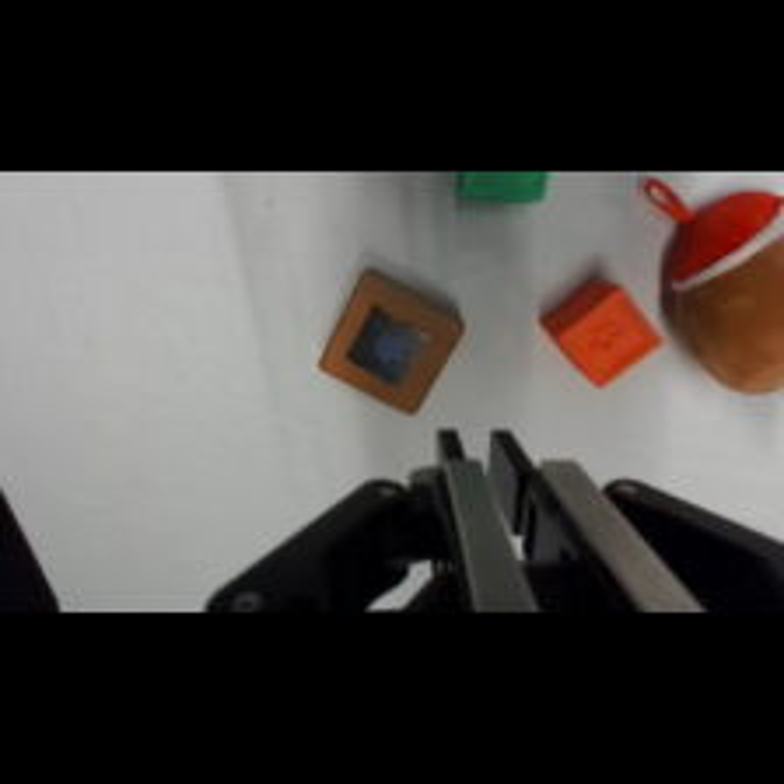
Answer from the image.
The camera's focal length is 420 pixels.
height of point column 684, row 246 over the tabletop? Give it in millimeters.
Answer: ~17 mm
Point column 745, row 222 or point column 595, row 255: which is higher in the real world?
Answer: point column 745, row 222
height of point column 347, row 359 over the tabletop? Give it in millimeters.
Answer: ~37 mm
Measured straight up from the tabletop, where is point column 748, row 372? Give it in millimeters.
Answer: ~70 mm
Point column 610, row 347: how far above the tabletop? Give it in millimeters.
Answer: ~48 mm
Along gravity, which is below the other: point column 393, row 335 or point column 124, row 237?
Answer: point column 124, row 237
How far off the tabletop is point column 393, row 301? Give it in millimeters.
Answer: ~37 mm
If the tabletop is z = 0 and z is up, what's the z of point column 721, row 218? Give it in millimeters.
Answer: ~26 mm
